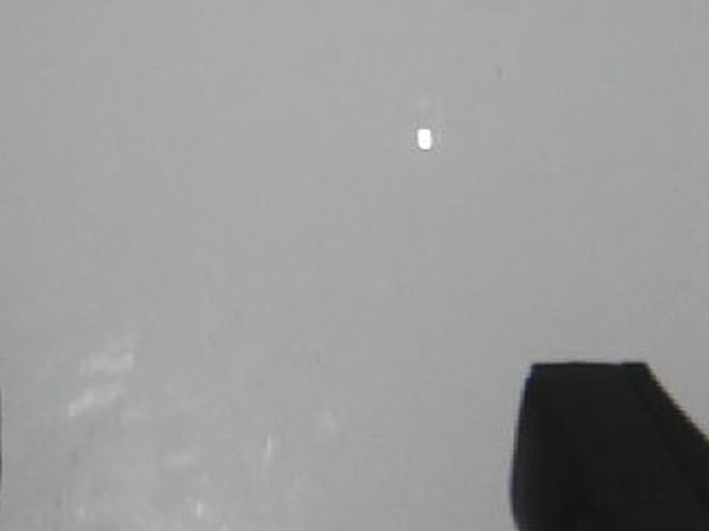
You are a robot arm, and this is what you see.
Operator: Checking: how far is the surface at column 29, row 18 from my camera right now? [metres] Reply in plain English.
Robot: The estimated depth of the surface at column 29, row 18 from the camera is 0.670 metres.
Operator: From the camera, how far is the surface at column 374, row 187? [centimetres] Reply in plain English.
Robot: The depth of the surface at column 374, row 187 is 57.1 centimetres.
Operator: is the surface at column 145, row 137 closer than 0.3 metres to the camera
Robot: No
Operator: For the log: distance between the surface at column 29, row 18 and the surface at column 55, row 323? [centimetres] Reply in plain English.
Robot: In the real scene, the surface at column 29, row 18 and the surface at column 55, row 323 are separated by 27.2 centimetres, point to point.
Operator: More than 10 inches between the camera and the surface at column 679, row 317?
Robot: Yes
